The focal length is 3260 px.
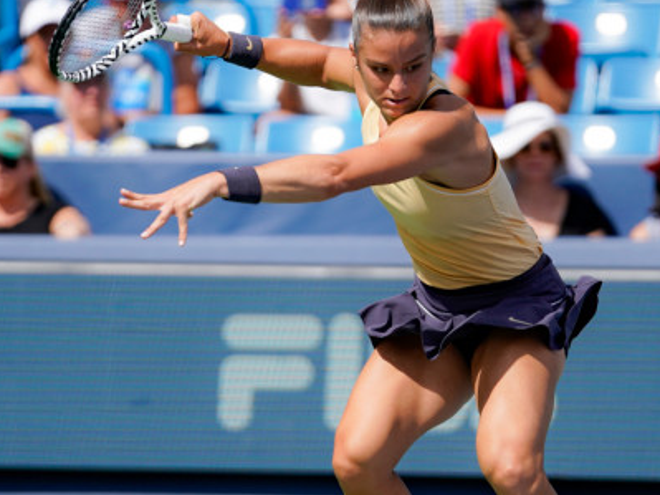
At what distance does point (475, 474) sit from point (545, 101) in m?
3.06

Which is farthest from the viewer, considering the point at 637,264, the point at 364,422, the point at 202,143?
the point at 202,143

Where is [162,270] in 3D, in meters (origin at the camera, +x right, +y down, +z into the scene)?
(-0.61, 0.08, 11.96)

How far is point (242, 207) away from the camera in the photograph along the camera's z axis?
45.5 feet

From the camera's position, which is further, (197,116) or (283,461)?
(197,116)

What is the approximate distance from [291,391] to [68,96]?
324cm

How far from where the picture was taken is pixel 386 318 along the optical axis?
850 cm

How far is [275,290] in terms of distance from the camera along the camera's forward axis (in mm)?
11842

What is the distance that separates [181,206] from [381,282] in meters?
5.22

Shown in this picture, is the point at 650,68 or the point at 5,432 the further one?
the point at 650,68

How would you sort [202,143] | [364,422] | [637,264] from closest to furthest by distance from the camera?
[364,422], [637,264], [202,143]

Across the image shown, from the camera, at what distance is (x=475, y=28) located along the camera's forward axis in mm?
14283

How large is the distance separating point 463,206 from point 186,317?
404cm

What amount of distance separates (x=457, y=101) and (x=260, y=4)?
1071cm

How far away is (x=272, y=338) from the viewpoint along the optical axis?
1182 centimetres

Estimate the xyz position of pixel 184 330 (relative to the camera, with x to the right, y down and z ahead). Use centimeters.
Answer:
(-53, 30, 1193)

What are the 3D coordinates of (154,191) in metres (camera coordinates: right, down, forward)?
(-0.74, -0.24, 13.77)

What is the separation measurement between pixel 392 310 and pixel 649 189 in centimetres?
491

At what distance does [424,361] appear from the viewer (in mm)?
8405

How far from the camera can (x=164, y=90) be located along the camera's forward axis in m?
16.1

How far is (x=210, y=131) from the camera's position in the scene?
1509cm

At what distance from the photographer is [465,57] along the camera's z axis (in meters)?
14.3

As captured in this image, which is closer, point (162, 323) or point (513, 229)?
point (513, 229)
